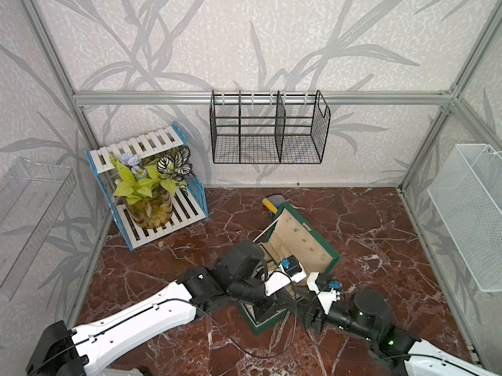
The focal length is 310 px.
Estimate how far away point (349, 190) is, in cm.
122.4
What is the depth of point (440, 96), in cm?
95.5
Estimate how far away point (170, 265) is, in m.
1.00
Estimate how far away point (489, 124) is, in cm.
85.2
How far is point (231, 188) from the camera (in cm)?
123.1
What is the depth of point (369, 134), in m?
1.10
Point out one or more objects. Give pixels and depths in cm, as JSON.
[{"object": "green jewelry box beige lining", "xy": [294, 249], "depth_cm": 90.1}, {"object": "potted plant glass vase", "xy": [147, 190], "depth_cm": 86.7}, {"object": "yellow handled brush", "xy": [272, 202], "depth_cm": 115.4}, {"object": "black wire basket", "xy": [246, 128], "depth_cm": 107.5}, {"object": "white blue slatted crate", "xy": [149, 186], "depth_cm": 89.3}]
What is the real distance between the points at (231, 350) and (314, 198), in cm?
63.9
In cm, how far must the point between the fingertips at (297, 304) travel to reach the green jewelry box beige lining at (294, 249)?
23.2
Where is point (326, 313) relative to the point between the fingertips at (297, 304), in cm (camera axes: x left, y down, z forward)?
-6.1, 1.1, -2.5
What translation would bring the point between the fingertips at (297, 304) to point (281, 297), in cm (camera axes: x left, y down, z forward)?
4.3, -3.4, -6.9
